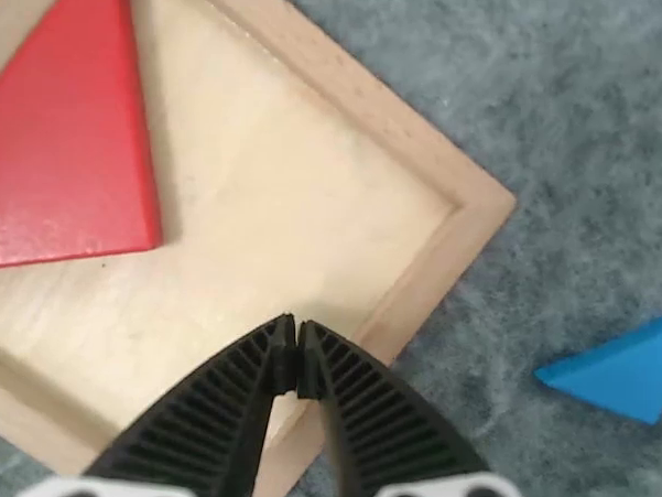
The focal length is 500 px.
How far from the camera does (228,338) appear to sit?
13.5 cm

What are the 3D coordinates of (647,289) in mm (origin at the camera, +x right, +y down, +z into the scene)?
(90, 12, 142)

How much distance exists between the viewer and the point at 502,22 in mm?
130

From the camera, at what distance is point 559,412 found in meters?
0.14

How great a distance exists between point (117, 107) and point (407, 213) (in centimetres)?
7.7

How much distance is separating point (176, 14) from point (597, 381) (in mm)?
145

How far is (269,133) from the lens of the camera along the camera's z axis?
129mm

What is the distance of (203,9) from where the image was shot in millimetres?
124

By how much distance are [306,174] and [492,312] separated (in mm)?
64

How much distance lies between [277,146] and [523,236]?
7.1 cm

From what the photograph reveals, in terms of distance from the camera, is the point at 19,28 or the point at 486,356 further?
the point at 486,356

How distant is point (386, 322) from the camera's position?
13.6 cm

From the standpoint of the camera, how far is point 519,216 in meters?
0.14

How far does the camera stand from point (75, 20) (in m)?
0.12

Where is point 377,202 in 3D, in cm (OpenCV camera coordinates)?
(1.2, -1.2, 13.3)

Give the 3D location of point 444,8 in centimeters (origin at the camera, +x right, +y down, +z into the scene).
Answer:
(2.9, -6.1, 12.8)

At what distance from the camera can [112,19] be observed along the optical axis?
11.8 cm

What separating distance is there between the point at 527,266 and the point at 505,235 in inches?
0.43

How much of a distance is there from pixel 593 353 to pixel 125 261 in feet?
0.42
